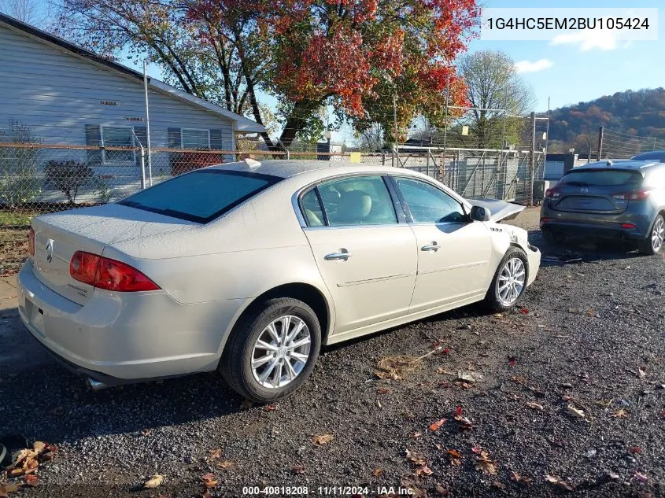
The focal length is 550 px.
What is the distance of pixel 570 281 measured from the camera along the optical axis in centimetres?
720

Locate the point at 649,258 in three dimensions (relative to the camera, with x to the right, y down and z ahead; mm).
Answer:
(5029, 150, 8742)

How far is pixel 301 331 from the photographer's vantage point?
3725mm

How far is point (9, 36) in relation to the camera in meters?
13.5

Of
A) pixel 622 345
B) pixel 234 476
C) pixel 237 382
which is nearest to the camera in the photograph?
pixel 234 476

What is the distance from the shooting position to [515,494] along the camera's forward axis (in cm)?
275

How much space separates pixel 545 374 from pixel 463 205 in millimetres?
1720

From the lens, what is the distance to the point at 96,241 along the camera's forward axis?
10.3ft

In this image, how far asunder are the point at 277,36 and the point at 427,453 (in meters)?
15.8

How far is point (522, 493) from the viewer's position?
2.75 metres

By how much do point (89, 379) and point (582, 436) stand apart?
9.53ft

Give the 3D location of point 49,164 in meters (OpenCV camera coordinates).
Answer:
(-6.69, -2.01, 13.06)

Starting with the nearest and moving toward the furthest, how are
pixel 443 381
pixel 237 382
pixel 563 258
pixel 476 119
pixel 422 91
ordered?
1. pixel 237 382
2. pixel 443 381
3. pixel 563 258
4. pixel 422 91
5. pixel 476 119

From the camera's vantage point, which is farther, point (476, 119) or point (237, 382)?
point (476, 119)

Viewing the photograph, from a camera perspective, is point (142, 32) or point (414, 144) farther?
point (414, 144)

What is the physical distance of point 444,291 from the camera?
192 inches

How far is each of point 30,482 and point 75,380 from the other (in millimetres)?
1184

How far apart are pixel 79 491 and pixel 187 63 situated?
20278 millimetres

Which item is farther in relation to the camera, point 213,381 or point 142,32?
point 142,32

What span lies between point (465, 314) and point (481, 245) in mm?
889

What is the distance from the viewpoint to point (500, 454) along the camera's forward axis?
10.1 ft

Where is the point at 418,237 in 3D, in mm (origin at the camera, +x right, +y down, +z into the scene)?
(703, -90, 4516)

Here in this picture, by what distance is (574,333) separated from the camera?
5.14 meters
